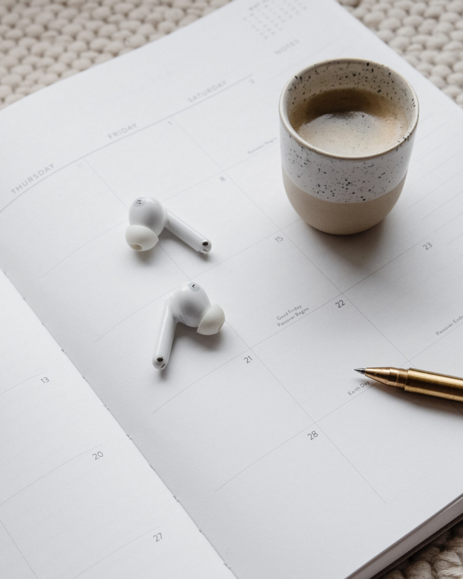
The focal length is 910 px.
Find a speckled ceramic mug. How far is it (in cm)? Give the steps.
Pixel: (342, 175)
Edge pixels: (338, 234), (352, 58)
Apparent size = √((352 − 338)² + (234 − 58)²) = 177 px
True size ≈ 6.2 cm
Distance = focal length × true size / apparent size = 910 × 6.2 / 177 = 31.9 cm
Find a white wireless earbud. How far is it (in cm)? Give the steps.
Pixel: (189, 315)
Edge pixels: (152, 364), (206, 294)
Apparent size = √((206 − 152)² + (364 − 294)²) = 88 px
True size ≈ 3.1 cm
Distance = focal length × true size / apparent size = 910 × 3.1 / 88 = 32.1 cm
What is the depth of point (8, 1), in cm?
41.6
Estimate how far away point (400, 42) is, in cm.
39.8
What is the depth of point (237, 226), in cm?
34.5
